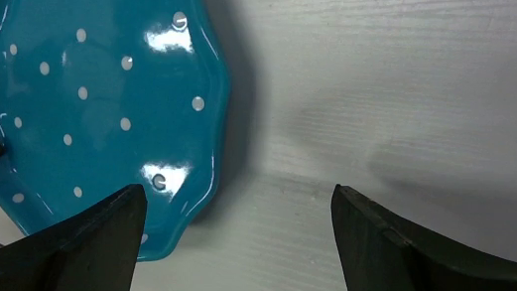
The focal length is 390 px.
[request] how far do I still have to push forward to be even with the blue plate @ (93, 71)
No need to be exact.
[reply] 9 centimeters
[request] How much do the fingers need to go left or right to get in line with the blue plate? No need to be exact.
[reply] left 8 centimeters
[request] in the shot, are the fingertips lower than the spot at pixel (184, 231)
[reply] no
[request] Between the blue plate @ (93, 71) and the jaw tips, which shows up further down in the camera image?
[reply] the jaw tips
